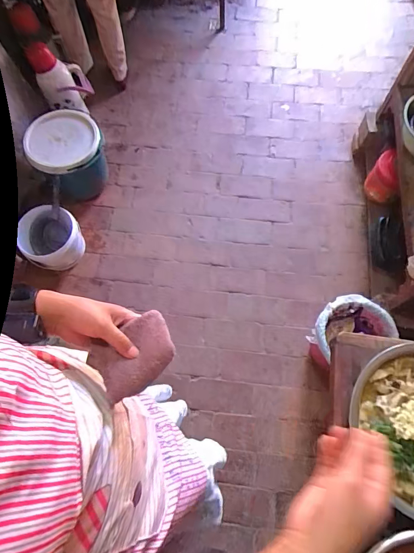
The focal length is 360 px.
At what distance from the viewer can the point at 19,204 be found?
1515mm

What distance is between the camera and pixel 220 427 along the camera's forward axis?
1.374 metres

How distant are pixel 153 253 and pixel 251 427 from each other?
2.706ft

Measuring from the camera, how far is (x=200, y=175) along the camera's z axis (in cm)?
173.9

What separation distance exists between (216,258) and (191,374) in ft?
1.673

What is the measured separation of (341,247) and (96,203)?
1.147m

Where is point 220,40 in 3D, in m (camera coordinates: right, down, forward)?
(0.077, -1.350, 2.074)

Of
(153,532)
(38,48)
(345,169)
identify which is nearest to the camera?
(153,532)

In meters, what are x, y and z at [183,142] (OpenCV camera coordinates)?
(-0.119, -0.667, 1.812)

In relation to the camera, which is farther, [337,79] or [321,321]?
[337,79]

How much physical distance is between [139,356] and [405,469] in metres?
0.483

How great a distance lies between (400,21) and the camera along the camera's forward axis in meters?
2.178

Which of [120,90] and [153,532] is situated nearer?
[153,532]

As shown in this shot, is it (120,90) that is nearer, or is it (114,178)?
(114,178)

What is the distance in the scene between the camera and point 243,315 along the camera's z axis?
1506 millimetres

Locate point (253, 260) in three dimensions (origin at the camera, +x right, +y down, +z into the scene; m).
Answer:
(0.206, -0.069, 1.590)

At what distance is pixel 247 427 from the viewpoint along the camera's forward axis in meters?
1.377

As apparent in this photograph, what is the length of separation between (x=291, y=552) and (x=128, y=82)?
2198 mm

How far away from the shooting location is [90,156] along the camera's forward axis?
58.30 inches

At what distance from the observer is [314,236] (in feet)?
5.377

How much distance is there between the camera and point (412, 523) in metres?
0.556

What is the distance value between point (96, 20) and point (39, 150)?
28.47 inches

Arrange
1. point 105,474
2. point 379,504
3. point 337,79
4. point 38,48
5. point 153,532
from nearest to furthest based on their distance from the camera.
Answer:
point 379,504 → point 105,474 → point 153,532 → point 38,48 → point 337,79
